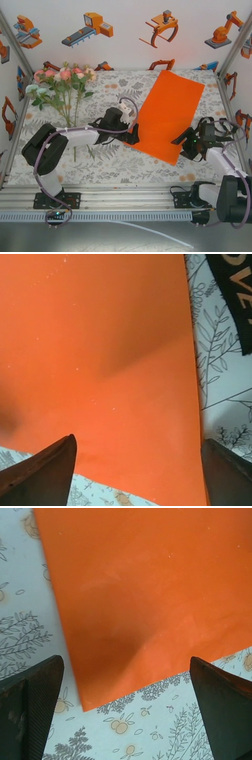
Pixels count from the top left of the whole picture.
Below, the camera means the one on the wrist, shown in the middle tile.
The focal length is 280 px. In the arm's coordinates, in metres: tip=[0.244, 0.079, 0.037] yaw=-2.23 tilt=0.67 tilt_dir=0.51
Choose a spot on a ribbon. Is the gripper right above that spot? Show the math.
Ribbon: pixel (244, 294)
Going straight down, the gripper lands at: (162, 420)
Error right in the image: about 0.033 m
Error up in the image: about 0.076 m
Image right, in the arm's axes = (cos(yaw), sin(yaw)) = (cos(-2.23), sin(-2.23)) = (-0.612, -0.790)
Image up, in the arm's axes = (-sin(yaw), cos(yaw)) = (0.790, -0.612)
Move = error right * image right + error up * image up = 0.033 * (-0.612, -0.790) + 0.076 * (0.790, -0.612) = (0.040, -0.073) m
Target = tip + move = (0.244, 0.079) + (0.040, -0.073) = (0.284, 0.006) m
Length of the move = sqrt(0.040^2 + (-0.073)^2) = 0.083 m
Lined up (within 0.02 m)? 0.083 >= 0.02, so no
